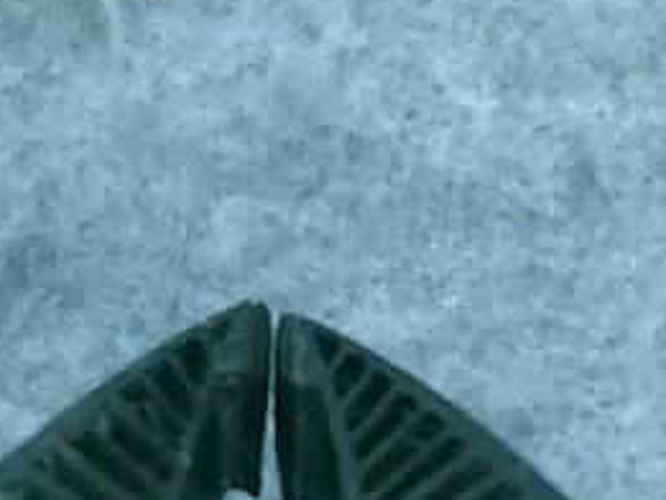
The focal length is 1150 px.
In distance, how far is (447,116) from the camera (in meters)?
0.14

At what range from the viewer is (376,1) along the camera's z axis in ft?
0.46

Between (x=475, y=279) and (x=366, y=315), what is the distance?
14mm

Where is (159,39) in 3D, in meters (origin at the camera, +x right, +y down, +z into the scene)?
(-0.022, -0.026, 0.143)

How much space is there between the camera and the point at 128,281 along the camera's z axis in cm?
14.1

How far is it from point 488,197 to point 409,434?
0.132 ft

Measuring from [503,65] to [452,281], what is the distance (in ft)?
0.09

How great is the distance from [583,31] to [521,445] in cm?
5.0

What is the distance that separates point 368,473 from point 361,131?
0.164 feet

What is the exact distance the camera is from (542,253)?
13.6 centimetres

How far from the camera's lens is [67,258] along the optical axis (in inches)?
5.61

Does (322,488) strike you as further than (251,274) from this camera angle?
No

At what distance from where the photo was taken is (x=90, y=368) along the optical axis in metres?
0.14

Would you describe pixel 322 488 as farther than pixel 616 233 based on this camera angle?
No

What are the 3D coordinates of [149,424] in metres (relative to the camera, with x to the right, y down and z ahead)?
(-0.017, 0.016, 0.109)

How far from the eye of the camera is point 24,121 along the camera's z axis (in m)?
0.14

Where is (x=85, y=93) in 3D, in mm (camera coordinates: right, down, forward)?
(-31, -20, 143)

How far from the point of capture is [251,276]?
0.459ft

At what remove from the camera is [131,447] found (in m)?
0.11

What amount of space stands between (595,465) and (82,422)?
0.199 ft
